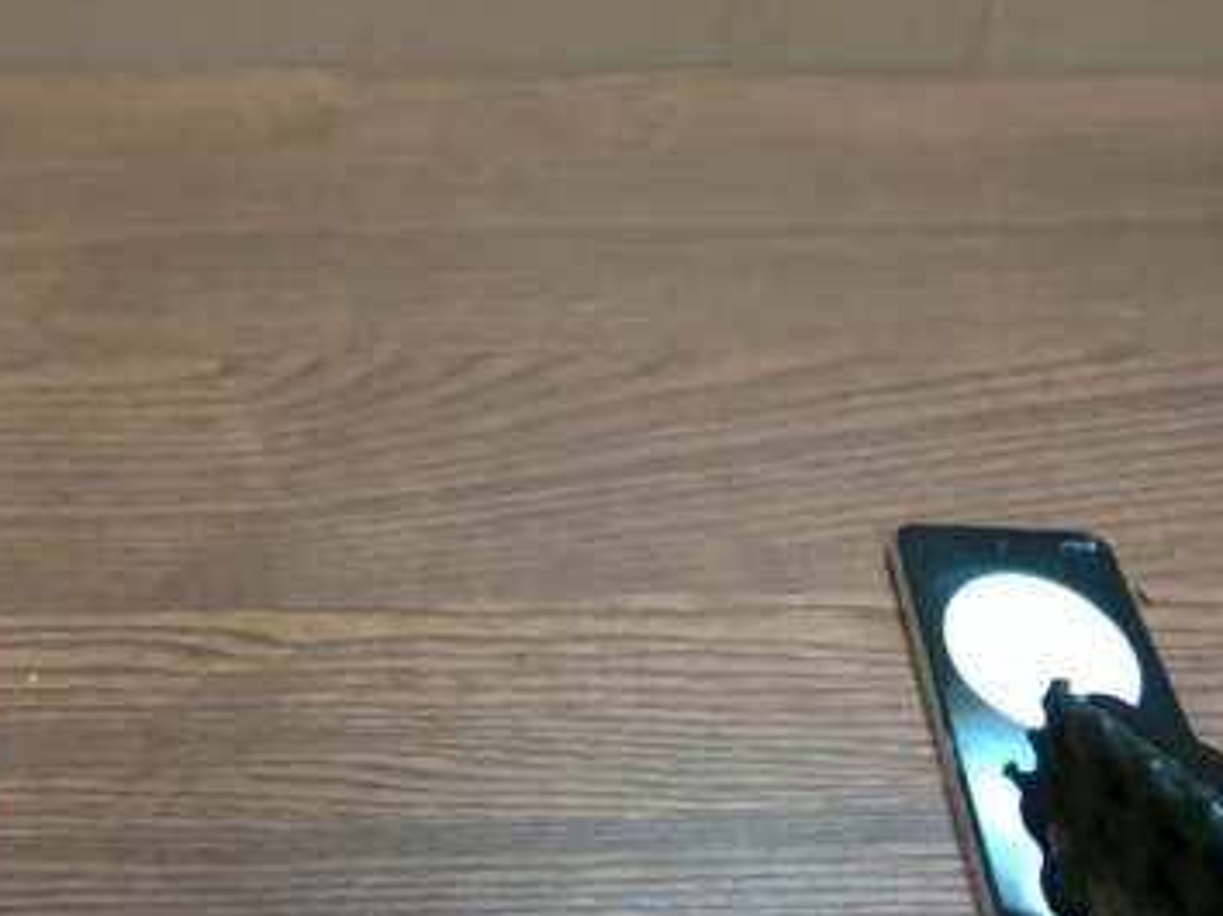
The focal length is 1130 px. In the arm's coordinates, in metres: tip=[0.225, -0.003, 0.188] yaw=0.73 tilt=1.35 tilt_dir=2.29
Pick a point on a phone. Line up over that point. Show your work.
Phone: at (1013, 596)
Where the gripper would land: below the image
Offset right in the image ~ 0.167 m
Offset up in the image ~ 0.173 m
Image right, in the arm's axes = (cos(yaw), sin(yaw)) = (cos(0.73), sin(0.73)) = (0.745, 0.667)
Image up, in the arm's axes = (-sin(yaw), cos(yaw)) = (-0.667, 0.745)
Move = offset right * image right + offset up * image up = 0.167 * (0.745, 0.667) + 0.173 * (-0.667, 0.745) = (0.009, 0.240) m
Target = tip + move = (0.225, -0.003) + (0.009, 0.240) = (0.234, 0.237) m
Distance to move = sqrt(0.009**2 + 0.240**2) = 0.240 m
Lined up already (within 0.02 m)? 0.240 >= 0.02, so no
